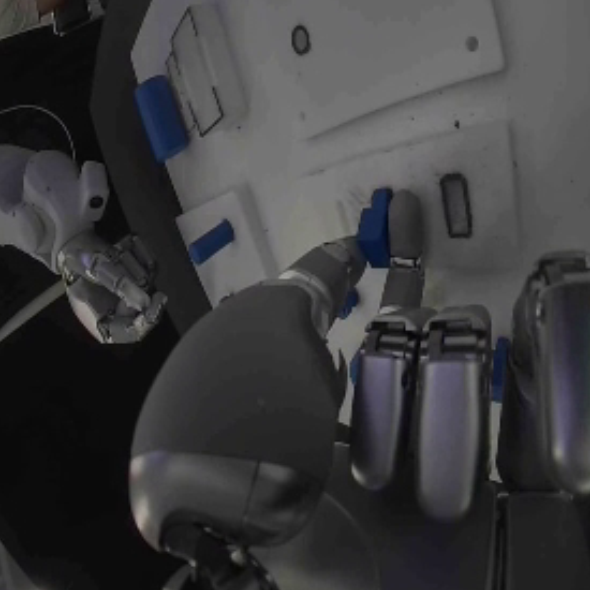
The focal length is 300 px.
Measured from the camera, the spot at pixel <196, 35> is 160 mm away.
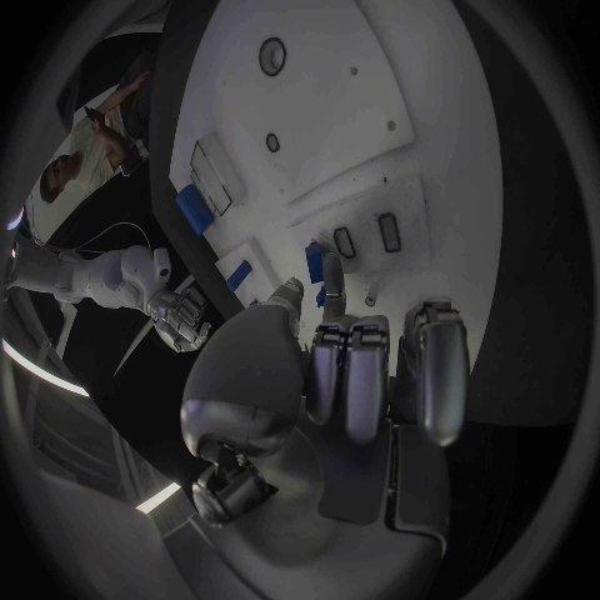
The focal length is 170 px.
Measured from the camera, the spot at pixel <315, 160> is 101 mm away.
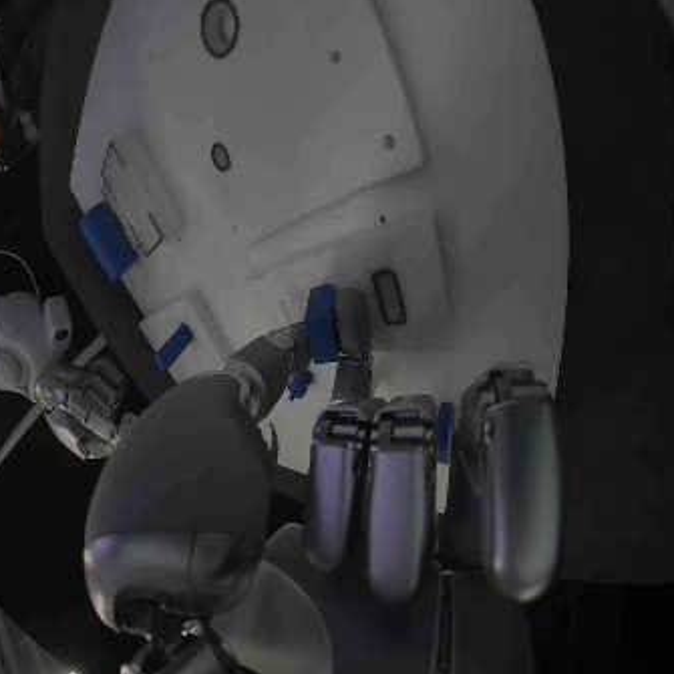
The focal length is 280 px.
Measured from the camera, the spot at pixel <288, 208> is 125 mm away.
